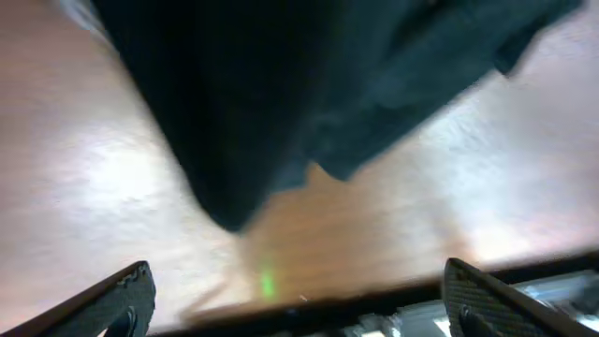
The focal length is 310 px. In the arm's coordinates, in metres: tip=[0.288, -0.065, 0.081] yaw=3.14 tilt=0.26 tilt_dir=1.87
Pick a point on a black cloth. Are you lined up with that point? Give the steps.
Black cloth: at (280, 84)
Going straight down, the gripper lands at: (287, 122)
Offset right in the picture ≈ -0.003 m
Offset up in the picture ≈ 0.022 m
Picture right, in the arm's axes = (cos(yaw), sin(yaw)) = (cos(3.14), sin(3.14)) = (-1.000, 0.002)
Picture up, in the arm's axes = (-sin(yaw), cos(yaw)) = (-0.002, -1.000)
Move = offset right * picture right + offset up * picture up = -0.003 * (-1.000, 0.002) + 0.022 * (-0.002, -1.000) = (0.003, -0.022) m
Target = tip + move = (0.288, -0.065) + (0.003, -0.022) = (0.291, -0.087) m
Length of the move = sqrt(0.003^2 + (-0.022)^2) = 0.022 m
Lined up (within 0.02 m)? 0.022 >= 0.02, so no
